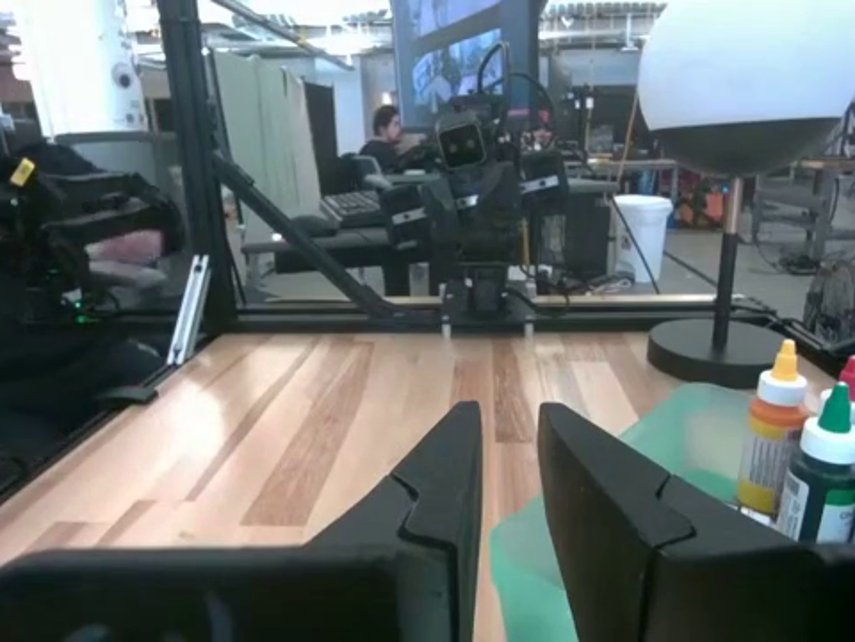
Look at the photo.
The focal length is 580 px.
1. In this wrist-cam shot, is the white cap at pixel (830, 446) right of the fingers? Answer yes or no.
Yes
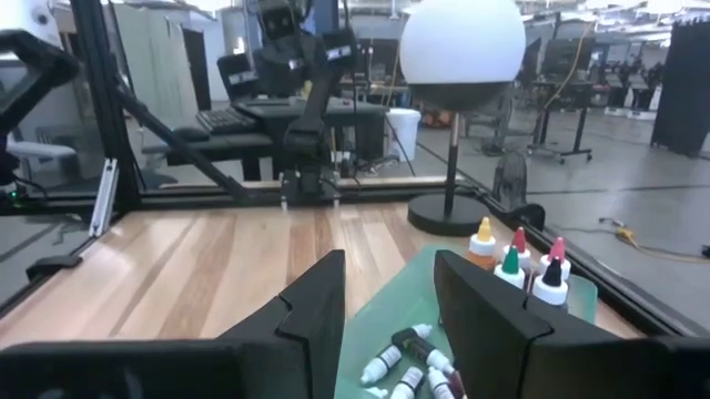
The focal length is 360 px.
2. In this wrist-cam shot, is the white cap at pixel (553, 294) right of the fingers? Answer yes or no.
Yes
